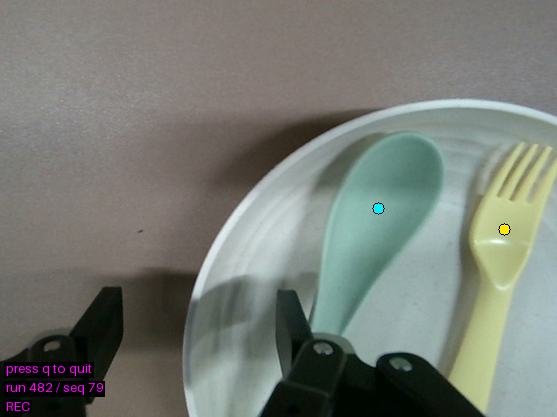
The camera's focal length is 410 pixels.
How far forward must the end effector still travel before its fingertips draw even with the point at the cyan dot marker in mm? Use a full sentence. The along-axis distance from the fingertips to the point at the cyan dot marker works out to 5mm.
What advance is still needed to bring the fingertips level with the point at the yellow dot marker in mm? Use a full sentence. Looking down the gripper's axis, the fingertips are behind the point at the yellow dot marker by 7mm.
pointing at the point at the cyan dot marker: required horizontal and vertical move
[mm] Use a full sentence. Before approaching the point at the cyan dot marker, the arm must first move 73mm to the right and 46mm up.
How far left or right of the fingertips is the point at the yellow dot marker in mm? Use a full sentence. The horizontal offset in the image from the tool tip to the point at the yellow dot marker is 127mm to the right.
